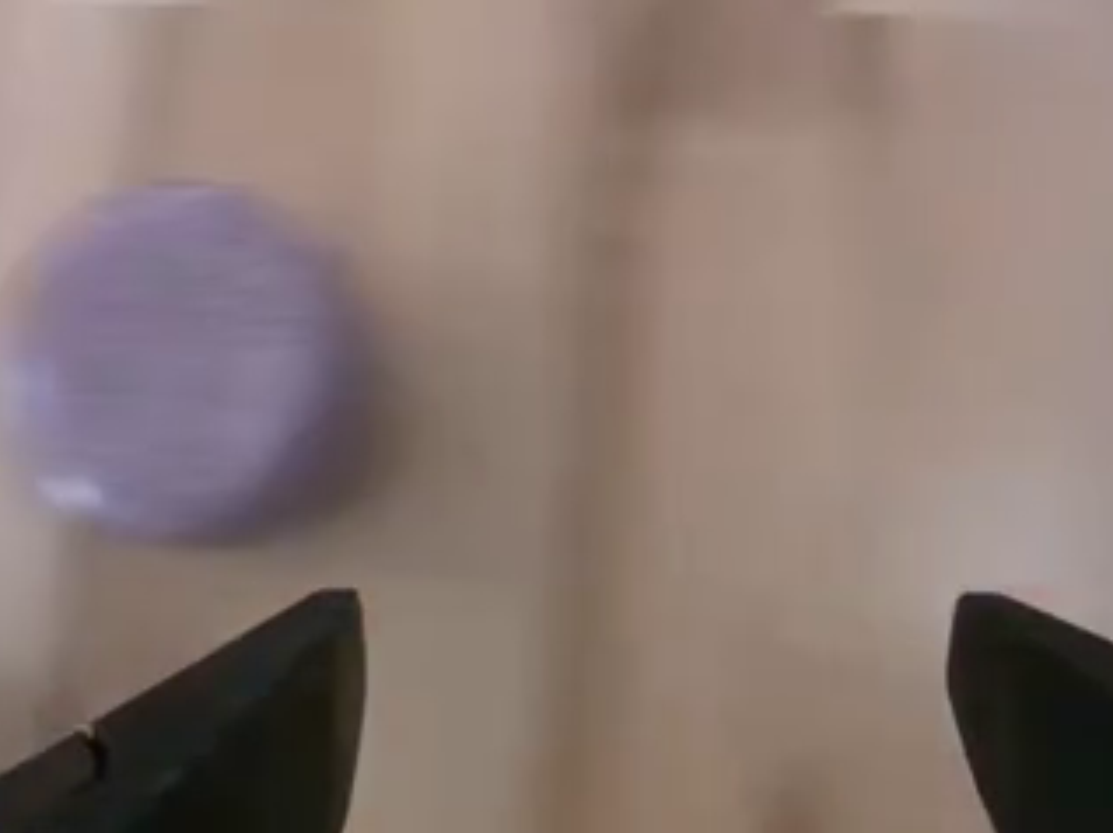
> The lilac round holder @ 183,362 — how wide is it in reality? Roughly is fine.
2 inches
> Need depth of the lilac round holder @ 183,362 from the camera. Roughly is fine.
7 inches
